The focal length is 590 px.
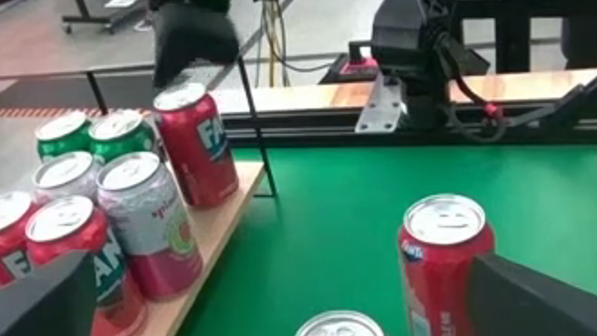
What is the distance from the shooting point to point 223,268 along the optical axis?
60.6 cm

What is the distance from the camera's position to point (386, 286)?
1.794 feet

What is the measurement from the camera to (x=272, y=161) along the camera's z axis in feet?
2.51

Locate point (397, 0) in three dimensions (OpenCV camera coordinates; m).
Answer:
(0.104, -0.180, 0.649)

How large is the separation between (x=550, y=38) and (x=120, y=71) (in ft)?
7.63

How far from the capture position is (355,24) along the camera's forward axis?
3.29m

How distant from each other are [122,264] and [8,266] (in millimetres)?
91

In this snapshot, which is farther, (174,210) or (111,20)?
(111,20)

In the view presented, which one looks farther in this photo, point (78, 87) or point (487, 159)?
point (78, 87)

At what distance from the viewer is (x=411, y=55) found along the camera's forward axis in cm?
65.1

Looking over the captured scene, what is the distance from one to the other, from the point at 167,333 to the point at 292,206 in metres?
0.24

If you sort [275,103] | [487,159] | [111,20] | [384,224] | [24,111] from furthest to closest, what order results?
1. [111,20]
2. [24,111]
3. [275,103]
4. [487,159]
5. [384,224]

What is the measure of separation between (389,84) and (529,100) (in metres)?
0.18

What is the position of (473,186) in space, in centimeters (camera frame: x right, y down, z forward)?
(18.2, 2.0, 64.7)

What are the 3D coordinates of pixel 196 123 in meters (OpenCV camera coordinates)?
(-0.101, -0.043, 0.566)

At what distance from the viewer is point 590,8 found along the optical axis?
879 millimetres

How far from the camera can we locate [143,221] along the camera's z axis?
18.19 inches

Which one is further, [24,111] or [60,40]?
[60,40]

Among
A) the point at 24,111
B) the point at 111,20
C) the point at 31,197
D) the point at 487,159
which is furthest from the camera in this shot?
the point at 111,20

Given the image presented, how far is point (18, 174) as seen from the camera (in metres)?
2.67

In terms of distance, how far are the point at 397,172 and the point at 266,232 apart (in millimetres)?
169

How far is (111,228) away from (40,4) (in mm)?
5523

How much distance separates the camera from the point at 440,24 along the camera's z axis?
2.174ft
